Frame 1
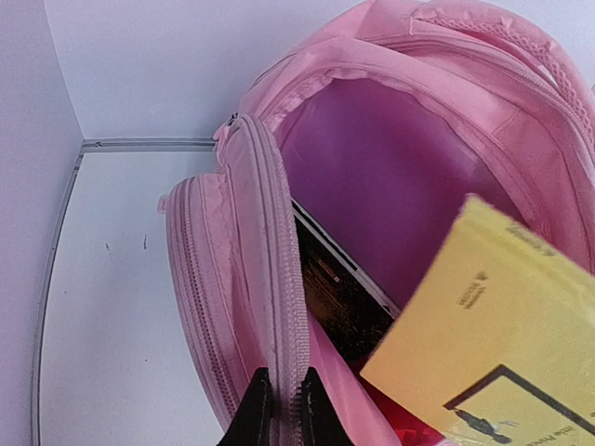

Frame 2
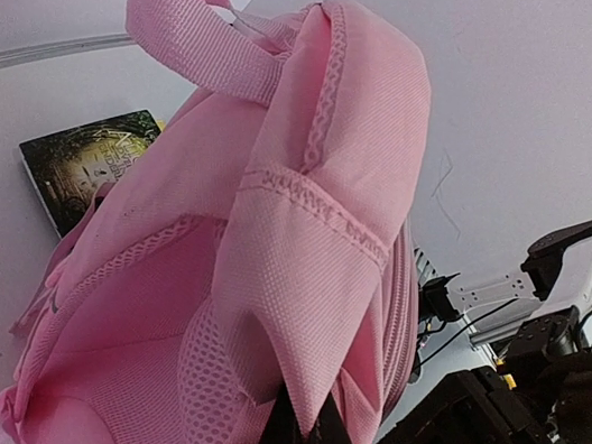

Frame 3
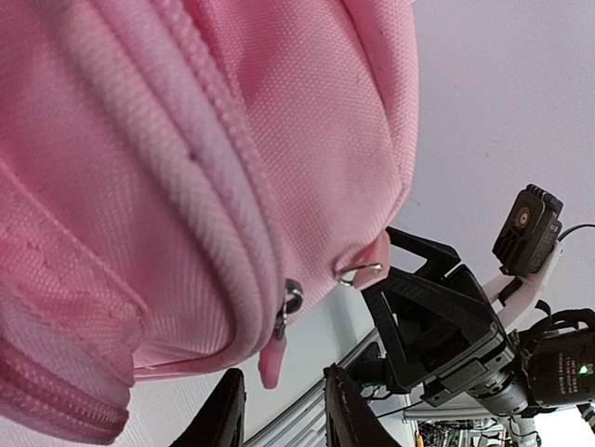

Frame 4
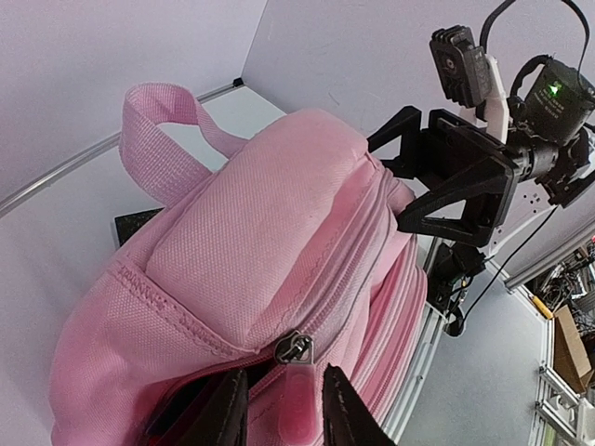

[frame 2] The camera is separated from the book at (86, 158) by 0.451 metres.
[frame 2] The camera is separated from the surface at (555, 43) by 0.564 metres.
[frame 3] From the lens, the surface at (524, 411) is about 0.182 metres away.
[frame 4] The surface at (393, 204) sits 0.186 metres from the camera.
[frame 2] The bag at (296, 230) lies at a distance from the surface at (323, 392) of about 0.036 metres.
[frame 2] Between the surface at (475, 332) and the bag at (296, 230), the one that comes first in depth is the bag at (296, 230).
